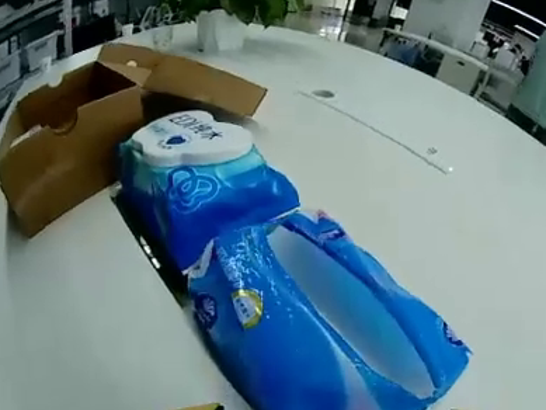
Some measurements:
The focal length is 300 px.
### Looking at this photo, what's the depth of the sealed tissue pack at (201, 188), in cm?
17.2

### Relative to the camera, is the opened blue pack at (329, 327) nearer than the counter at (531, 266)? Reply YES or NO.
YES.

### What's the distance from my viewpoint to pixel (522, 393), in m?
0.120

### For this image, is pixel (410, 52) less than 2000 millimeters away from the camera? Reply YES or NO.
NO.

